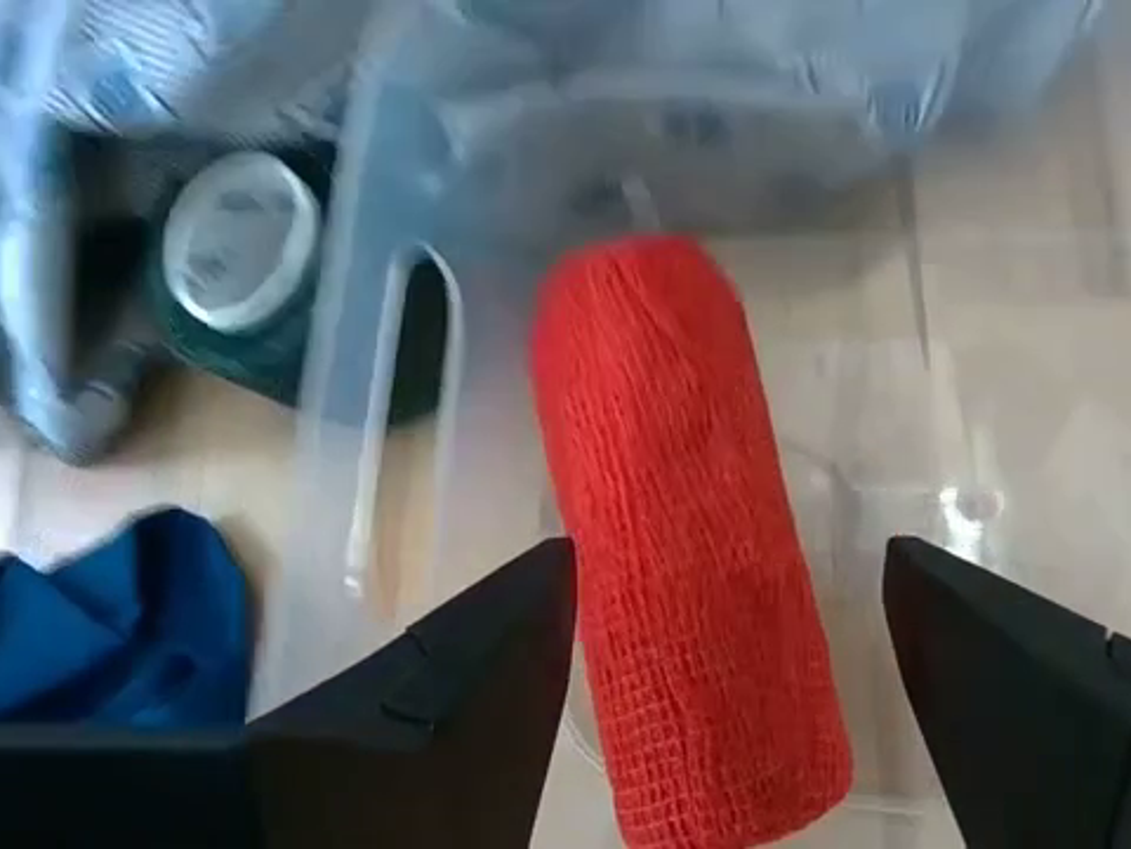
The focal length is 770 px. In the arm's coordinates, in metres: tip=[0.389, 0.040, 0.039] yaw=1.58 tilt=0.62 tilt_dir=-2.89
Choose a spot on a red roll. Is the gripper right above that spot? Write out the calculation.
Red roll: pixel (684, 567)
Where the gripper would land: (740, 568)
Error right in the picture ≈ -0.008 m
Error up in the picture ≈ 0.000 m
Picture right, in the arm's axes = (cos(yaw), sin(yaw)) = (cos(1.58), sin(1.58)) = (-0.009, 1.000)
Picture up, in the arm's axes = (-sin(yaw), cos(yaw)) = (-1.000, -0.009)
Move = error right × picture right + error up × picture up = -0.008 × (-0.009, 1.000) + 0.000 × (-1.000, -0.009) = (0.000, -0.008) m
Target = tip + move = (0.389, 0.040) + (0.000, -0.008) = (0.389, 0.032) m
Length of the move = √(0.000² + (-0.008)²) = 0.008 m
Lined up (within 0.02 m)? 0.008 < 0.02, so yes
